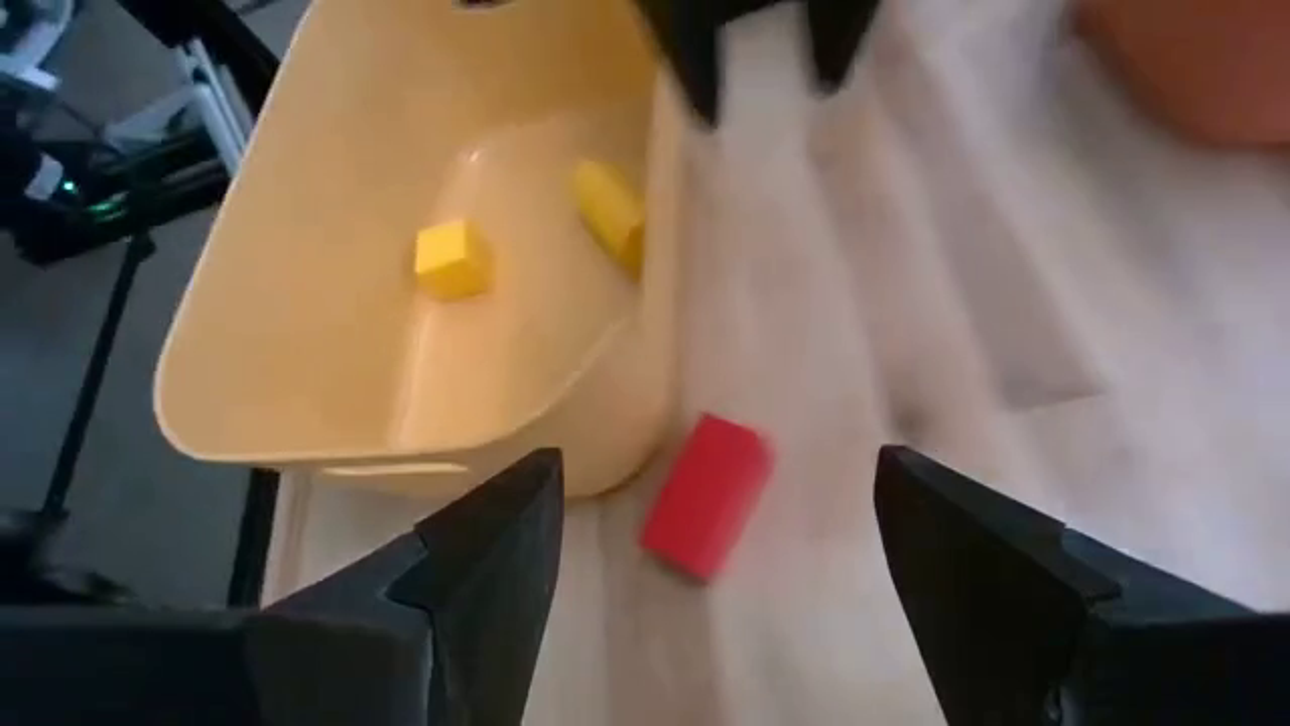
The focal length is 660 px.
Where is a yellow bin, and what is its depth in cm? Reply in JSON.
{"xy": [303, 384], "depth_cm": 31.3}
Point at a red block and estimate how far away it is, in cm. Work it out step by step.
Position in the image: (704, 495)
Edges: (673, 566), (743, 426)
Apparent size = sqrt((743 - 673)^2 + (566 - 426)^2) = 157 px
Real size: about 6.1 cm
Depth = focal length * real size / apparent size = 660 * 6.1 / 157 = 25.6 cm
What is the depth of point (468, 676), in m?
0.07
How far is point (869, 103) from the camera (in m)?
0.35
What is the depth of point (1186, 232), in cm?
27.0
